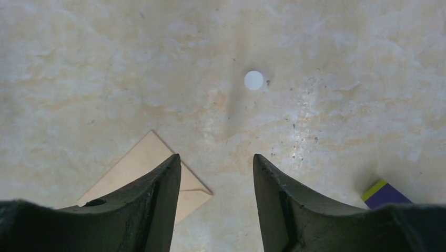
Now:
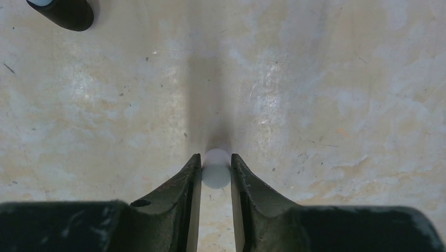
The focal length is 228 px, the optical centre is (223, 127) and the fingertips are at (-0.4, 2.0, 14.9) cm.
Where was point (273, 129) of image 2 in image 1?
[290, 58]
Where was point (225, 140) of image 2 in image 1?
[258, 64]
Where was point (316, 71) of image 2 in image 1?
[319, 19]
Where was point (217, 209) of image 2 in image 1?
[249, 119]
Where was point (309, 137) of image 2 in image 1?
[315, 65]
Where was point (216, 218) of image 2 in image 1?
[249, 127]
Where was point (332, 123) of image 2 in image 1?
[331, 55]
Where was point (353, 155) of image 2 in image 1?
[348, 81]
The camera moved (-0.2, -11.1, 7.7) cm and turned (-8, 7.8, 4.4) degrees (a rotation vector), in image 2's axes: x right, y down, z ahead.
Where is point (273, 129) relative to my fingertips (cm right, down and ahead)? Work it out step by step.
Match in image 1: (290, 58)
Lens distortion: small
Corrected for the turn = (290, 58) rotated by (8, -7.8, -4.4) degrees = (253, 20)
Parallax in y = 20 - 129 = -109 px
Pixels from centre = 20 - 127 = -107 px
Depth = (focal length * move down - pixels from centre * move ahead) / parallax = (228 * (-11.1) - (-107) * 7.7) / (-109) = (-2530.8 - (-823.9)) / (-109) = -1706.9 / (-109) = 15.7 cm
Right of the camera = (x - centre x) * depth / focal length = (273 - 223) * 15.7 / 228 = 3.4 cm
Down from the camera = (y - centre y) * depth / focal length = (129 - 127) * 15.7 / 228 = 0.1 cm
From the fingertips = (right, down, depth) - fingertips = (3.4, 0.1, 15.7) - (-0.4, 2.0, 14.9) = (3.8, -1.9, 0.8) cm
If I closed now, would that point be between the fingertips? no
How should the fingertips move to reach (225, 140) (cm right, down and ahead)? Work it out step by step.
Match in image 1: (258, 64)
Lens distortion: small
Corrected for the turn = (258, 64) rotated by (8, -7.8, -4.4) degrees = (221, 28)
Parallax in y = 28 - 140 = -112 px
Pixels from centre = 28 - 127 = -99 px
Depth = (focal length * move down - pixels from centre * move ahead) / parallax = (228 * (-11.1) - (-99) * 7.7) / (-112) = (-2530.8 - (-762.3)) / (-112) = -1768.5 / (-112) = 15.8 cm
Right of the camera = (x - centre x) * depth / focal length = (225 - 223) * 15.8 / 228 = 0.1 cm
Down from the camera = (y - centre y) * depth / focal length = (140 - 127) * 15.8 / 228 = 0.9 cm
From the fingertips = (right, down, depth) - fingertips = (0.1, 0.9, 15.8) - (-0.4, 2.0, 14.9) = (0.5, -1.1, 0.9) cm
If I closed now, would that point be between the fingertips? maybe
